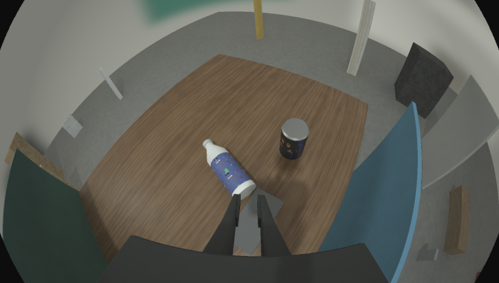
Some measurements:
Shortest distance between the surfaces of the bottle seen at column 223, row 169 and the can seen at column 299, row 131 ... 12 cm
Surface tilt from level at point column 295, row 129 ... 0°
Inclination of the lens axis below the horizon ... 56°
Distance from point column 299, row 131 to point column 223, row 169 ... 22 cm
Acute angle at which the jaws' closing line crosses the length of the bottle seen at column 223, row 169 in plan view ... 50°
